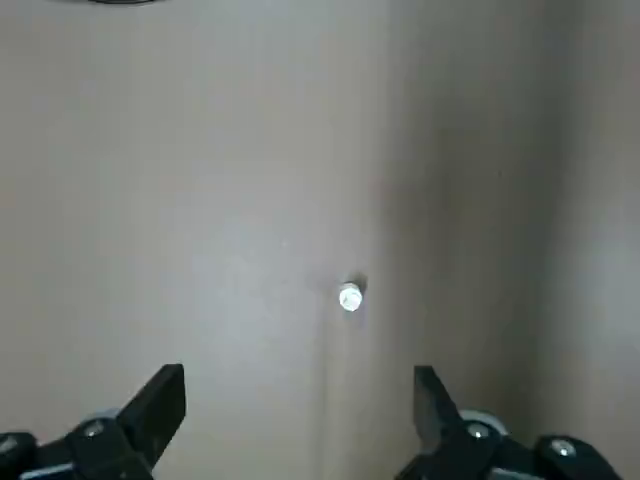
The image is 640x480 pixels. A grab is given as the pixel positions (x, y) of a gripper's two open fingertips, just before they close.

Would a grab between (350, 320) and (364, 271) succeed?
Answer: Yes

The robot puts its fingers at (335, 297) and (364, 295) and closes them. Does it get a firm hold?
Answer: Yes

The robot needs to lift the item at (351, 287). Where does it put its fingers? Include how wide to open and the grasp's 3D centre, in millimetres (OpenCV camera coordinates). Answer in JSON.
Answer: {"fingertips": [[333, 297], [366, 291]], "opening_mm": 52, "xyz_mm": [43, 75, 594]}

